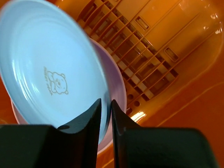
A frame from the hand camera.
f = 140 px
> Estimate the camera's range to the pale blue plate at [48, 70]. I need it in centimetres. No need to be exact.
It's about 17 centimetres away.
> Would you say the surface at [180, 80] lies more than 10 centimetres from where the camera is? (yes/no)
Yes.
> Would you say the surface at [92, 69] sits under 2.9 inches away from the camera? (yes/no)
No.
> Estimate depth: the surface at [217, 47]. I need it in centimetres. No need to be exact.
Depth: 18 centimetres.
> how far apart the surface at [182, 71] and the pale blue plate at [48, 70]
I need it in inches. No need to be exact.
Around 7 inches.
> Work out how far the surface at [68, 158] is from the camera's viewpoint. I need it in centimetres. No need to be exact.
It's about 5 centimetres away.
